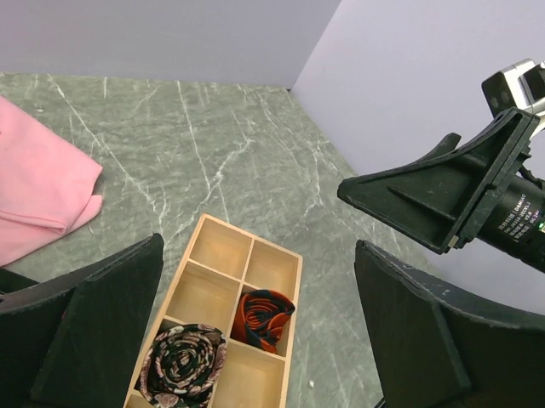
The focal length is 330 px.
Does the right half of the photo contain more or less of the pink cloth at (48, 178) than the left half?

less

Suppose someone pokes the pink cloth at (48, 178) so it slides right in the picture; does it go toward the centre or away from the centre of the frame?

toward the centre

